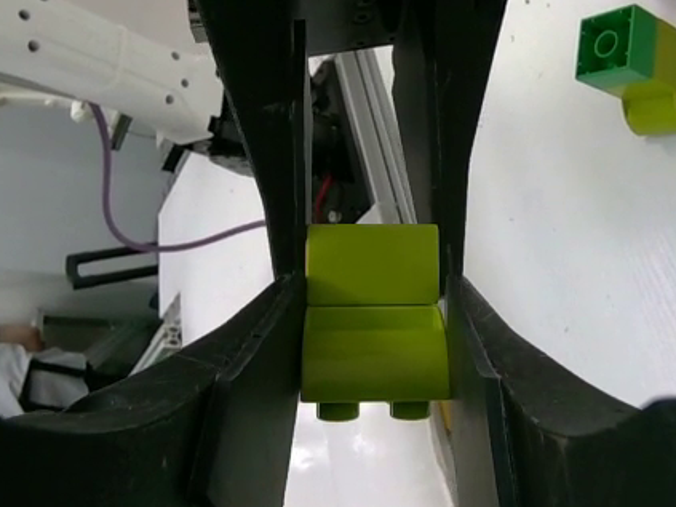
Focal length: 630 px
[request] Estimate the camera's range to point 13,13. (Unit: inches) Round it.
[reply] 16
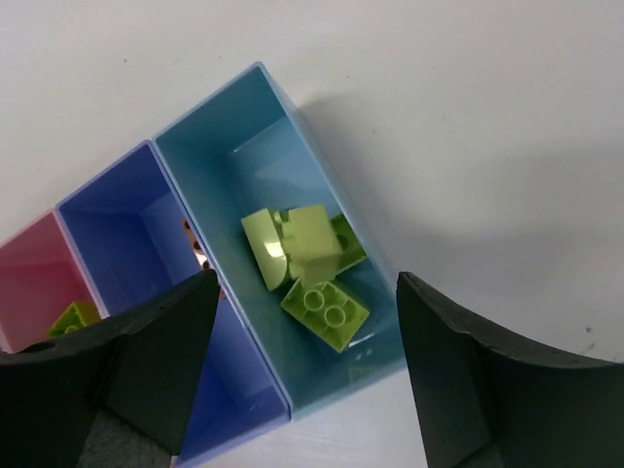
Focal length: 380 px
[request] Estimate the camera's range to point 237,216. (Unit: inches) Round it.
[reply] 10
